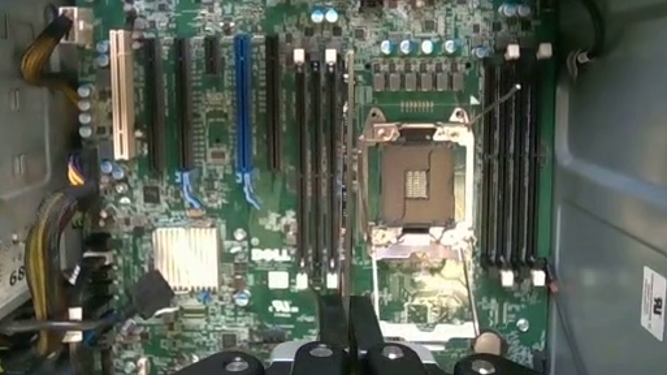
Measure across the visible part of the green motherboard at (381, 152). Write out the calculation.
Real size ≈ 30.6 cm
Edges: (99, 162), (550, 147)
Size in pixels = √((550 − 99)² + (162 − 147)²) = 451 px
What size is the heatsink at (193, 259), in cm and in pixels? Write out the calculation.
Real size ≈ 4.5 cm
Edges: (154, 259), (219, 259)
Size in pixels = 219 − 154 = 65 px
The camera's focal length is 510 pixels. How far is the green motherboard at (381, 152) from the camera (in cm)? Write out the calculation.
Depth = focal length × real size / size in pixels = 510 × 30.6 / 451 = 34.6 cm
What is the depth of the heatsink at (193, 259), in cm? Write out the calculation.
Depth = focal length × real size / size in pixels = 510 × 4.5 / 65 = 35.3 cm
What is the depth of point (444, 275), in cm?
35.4
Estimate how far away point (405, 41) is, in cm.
33.9
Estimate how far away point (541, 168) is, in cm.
34.3
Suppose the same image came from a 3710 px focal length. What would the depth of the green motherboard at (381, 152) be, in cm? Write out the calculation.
Depth = focal length × real size / size in pixels = 3710 × 30.6 / 451 = 251.7 cm
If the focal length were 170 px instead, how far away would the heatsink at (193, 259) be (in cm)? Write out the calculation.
Depth = focal length × real size / size in pixels = 170 × 4.5 / 65 = 11.8 cm
